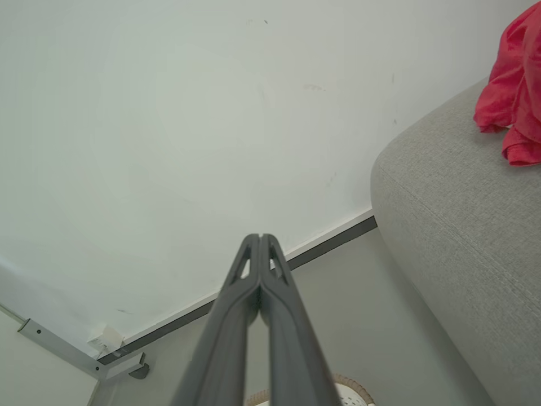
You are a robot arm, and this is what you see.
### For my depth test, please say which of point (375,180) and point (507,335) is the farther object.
Point (375,180).

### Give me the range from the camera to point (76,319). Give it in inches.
36.4 in.

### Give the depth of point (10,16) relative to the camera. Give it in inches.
21.1 in.

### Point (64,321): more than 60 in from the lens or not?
Nope.

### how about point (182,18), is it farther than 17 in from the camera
Yep.

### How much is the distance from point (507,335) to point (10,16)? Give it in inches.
36.3 in.

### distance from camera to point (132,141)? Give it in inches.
26.2 in.

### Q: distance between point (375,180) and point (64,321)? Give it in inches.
44.7 in.

